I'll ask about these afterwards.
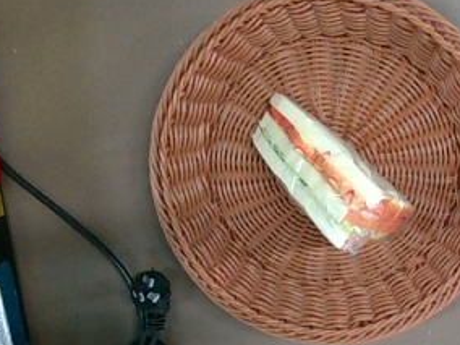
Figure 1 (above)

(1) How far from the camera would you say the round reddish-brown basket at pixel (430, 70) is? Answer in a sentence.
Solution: The camera sees the round reddish-brown basket at pixel (430, 70) at a depth of 509 mm.
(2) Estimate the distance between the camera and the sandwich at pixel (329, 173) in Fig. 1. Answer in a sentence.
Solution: The sandwich at pixel (329, 173) in Fig. 1 sits 456 mm from the camera.
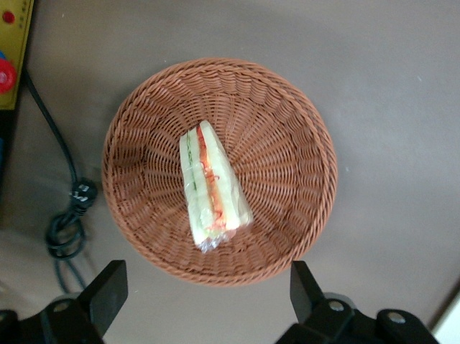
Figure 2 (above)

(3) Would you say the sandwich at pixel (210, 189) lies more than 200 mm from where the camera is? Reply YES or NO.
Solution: YES
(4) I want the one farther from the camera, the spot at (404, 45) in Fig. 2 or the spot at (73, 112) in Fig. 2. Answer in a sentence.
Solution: Comparing how far the spot at (404, 45) in Fig. 2 and the spot at (73, 112) in Fig. 2 are from the camera, the farther is the spot at (73, 112) in Fig. 2.
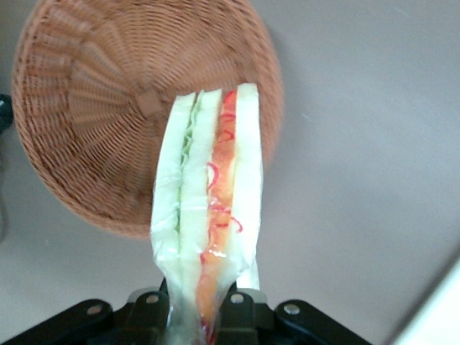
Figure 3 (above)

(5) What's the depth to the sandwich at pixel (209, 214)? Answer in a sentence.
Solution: The range from the camera to the sandwich at pixel (209, 214) is 129 mm.
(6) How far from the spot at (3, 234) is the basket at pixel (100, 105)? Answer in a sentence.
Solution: The estimated distance from the spot at (3, 234) to the basket at pixel (100, 105) is 246 mm.
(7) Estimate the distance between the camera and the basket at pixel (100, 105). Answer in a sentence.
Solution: In this image, the depth of the basket at pixel (100, 105) is roughly 385 mm.
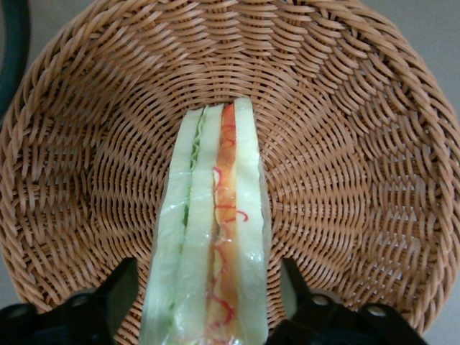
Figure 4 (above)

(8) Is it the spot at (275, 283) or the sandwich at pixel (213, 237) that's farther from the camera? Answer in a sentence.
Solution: Given the spot at (275, 283) and the sandwich at pixel (213, 237), the farther one from the lens is the spot at (275, 283).
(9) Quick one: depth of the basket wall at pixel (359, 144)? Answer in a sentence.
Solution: Measured from the camera, the basket wall at pixel (359, 144) is 202 mm away.
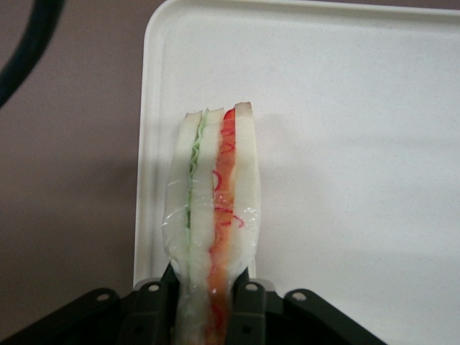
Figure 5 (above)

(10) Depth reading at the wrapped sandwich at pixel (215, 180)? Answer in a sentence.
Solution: The distance from the camera to the wrapped sandwich at pixel (215, 180) is 141 mm.
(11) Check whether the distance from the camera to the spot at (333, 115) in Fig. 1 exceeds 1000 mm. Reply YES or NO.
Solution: NO
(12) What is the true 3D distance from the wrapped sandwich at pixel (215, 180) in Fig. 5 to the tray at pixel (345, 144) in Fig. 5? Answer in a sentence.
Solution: The wrapped sandwich at pixel (215, 180) in Fig. 5 and the tray at pixel (345, 144) in Fig. 5 sit about 117 mm from each other.
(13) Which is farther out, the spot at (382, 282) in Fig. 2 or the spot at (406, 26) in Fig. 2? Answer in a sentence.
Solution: Between the spot at (382, 282) in Fig. 2 and the spot at (406, 26) in Fig. 2, the more distant from the lens is the spot at (382, 282) in Fig. 2.
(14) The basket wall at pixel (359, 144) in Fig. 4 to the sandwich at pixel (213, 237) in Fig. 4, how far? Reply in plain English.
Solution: Straight-line distance, the basket wall at pixel (359, 144) in Fig. 4 to the sandwich at pixel (213, 237) in Fig. 4: 136 mm.
